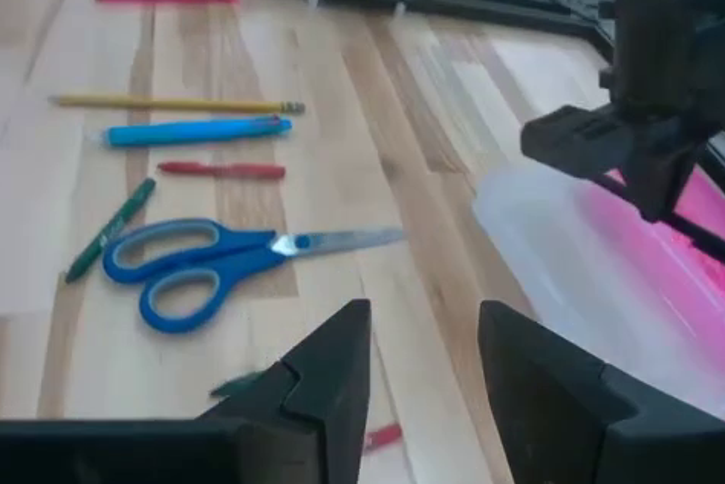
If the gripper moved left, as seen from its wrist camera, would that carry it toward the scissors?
Yes
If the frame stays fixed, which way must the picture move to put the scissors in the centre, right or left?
Right
